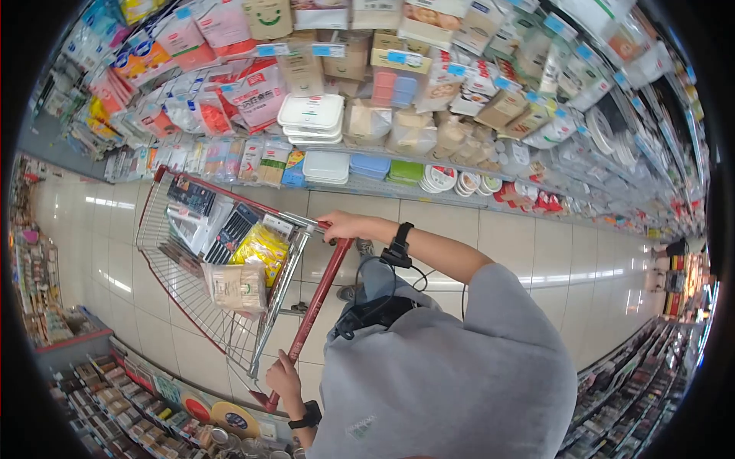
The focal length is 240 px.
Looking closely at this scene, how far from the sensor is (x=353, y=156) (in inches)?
47.32

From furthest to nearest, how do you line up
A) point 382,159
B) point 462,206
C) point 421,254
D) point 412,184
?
point 462,206, point 412,184, point 382,159, point 421,254

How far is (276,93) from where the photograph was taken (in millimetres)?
800

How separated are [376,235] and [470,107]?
61.5 cm

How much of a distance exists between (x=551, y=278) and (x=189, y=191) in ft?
8.688

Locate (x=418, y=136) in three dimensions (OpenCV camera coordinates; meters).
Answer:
(0.204, -0.345, 0.875)

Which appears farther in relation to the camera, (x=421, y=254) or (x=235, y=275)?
(x=235, y=275)

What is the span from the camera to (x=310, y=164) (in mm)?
1263

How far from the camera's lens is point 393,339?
361 millimetres

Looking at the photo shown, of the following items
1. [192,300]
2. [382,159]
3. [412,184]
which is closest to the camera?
[192,300]

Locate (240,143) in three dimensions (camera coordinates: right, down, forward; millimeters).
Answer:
(-802, -501, 1266)

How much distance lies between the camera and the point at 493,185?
1303 millimetres

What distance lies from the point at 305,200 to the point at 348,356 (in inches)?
50.41

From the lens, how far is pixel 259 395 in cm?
47.5

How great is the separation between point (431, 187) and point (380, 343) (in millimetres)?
1116

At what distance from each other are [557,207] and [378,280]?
4.707ft

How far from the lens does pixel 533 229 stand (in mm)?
1560

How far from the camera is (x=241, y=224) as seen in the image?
2.643ft

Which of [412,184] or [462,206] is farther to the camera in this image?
[462,206]

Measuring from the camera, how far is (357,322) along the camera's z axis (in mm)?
492

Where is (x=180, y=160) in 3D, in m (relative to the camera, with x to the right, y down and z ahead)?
(-1.354, -0.455, 1.257)

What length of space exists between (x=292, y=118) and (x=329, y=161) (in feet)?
1.364

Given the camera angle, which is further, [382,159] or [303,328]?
[382,159]
